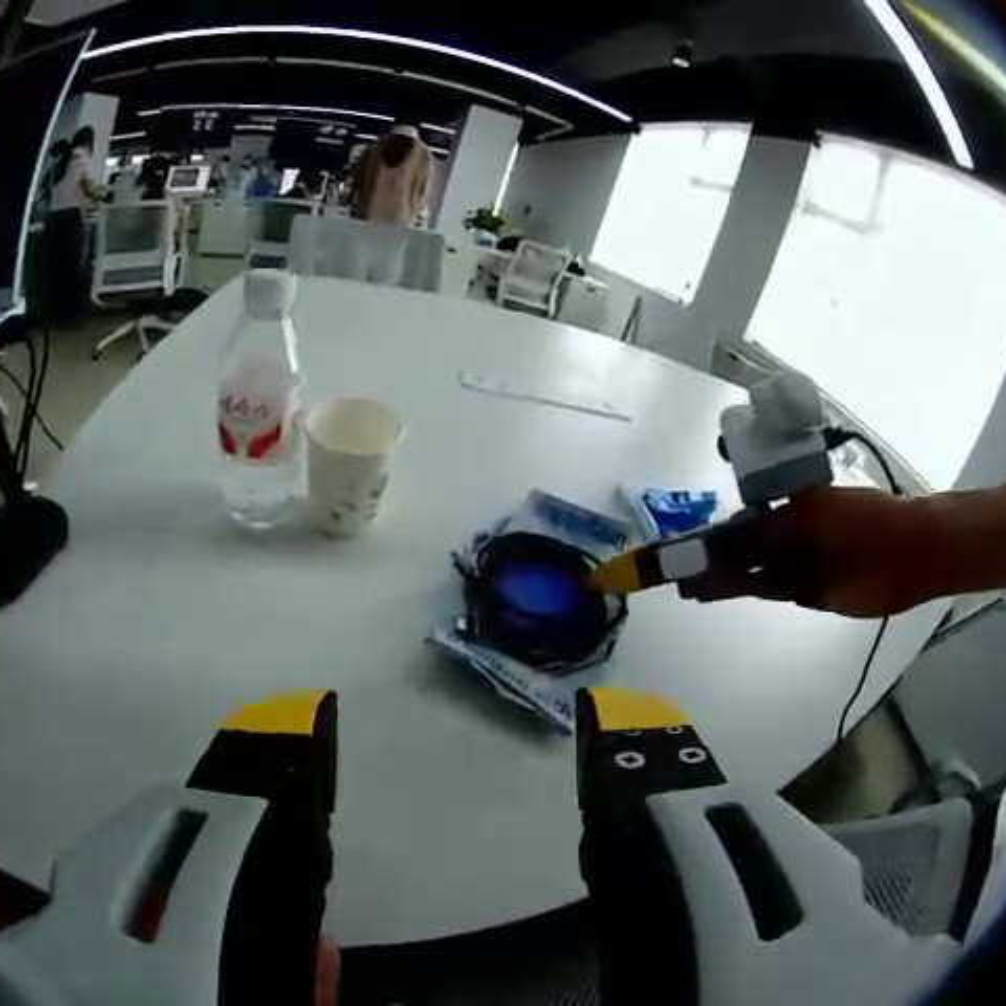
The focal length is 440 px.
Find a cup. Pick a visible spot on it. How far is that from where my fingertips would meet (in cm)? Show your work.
Where the fingertips would meet: pixel (449, 671), depth ≈ 12.4 cm
Cup: pixel (353, 434), depth ≈ 30.5 cm
Forward = object depth − fingertip depth = 30.5 − 12.4 = 18.1 cm
Right of the fingertips ≈ -7.1 cm
Down from the fingertips ≈ -9.7 cm
Straight-line distance = √(forward² + right² + down²) = √(18.1² + (-7.1)² + (-9.7)²) = 21.7 cm
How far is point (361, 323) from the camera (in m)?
0.70
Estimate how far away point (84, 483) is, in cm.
26.5
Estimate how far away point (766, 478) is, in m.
0.21
